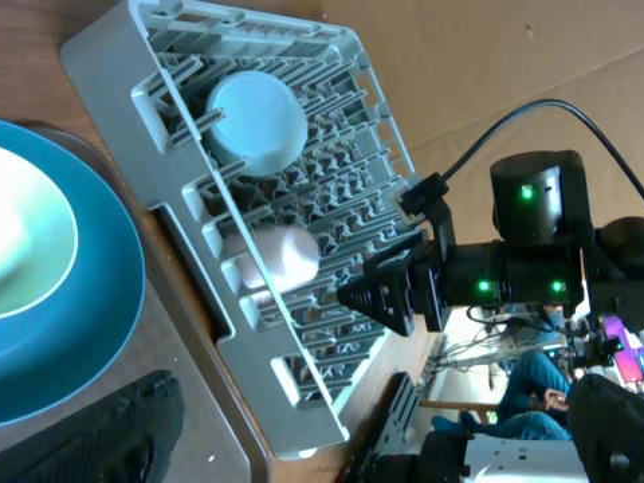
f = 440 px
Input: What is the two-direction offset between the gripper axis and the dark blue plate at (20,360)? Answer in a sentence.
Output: Aligning the claw with the dark blue plate at (20,360) in the gripper frame takes 251 mm left and 138 mm down.
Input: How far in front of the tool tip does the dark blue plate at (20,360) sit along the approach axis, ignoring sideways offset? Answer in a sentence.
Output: The axial distance from the jaws to the dark blue plate at (20,360) is 166 mm.
